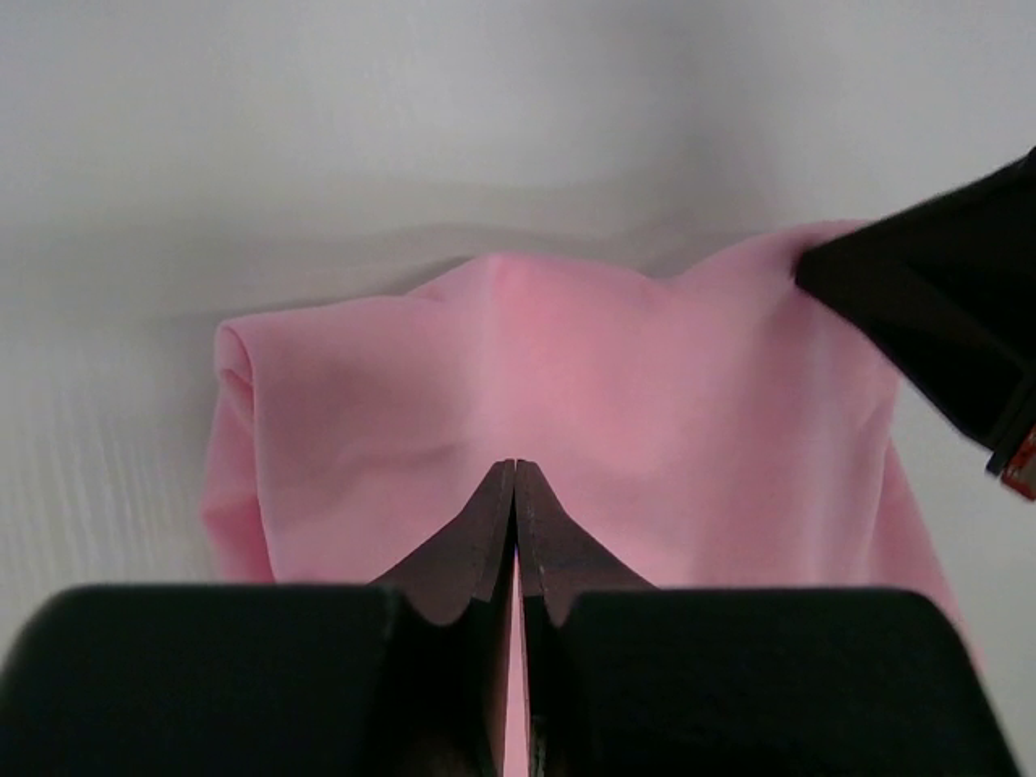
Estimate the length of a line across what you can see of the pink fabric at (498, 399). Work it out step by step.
True size ≈ 22.6 cm
Edges: (220, 385), (889, 421)
Size in the image = √((889 - 220)² + (421 - 385)²) = 670 px
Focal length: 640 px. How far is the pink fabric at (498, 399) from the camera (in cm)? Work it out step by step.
Depth = focal length × true size / size in the image = 640 × 22.6 / 670 = 21.6 cm
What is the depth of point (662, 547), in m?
0.21
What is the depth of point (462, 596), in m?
0.07
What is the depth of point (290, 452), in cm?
18.3
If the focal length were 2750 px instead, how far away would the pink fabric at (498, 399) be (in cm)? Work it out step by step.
Depth = focal length × true size / size in the image = 2750 × 22.6 / 670 = 92.8 cm
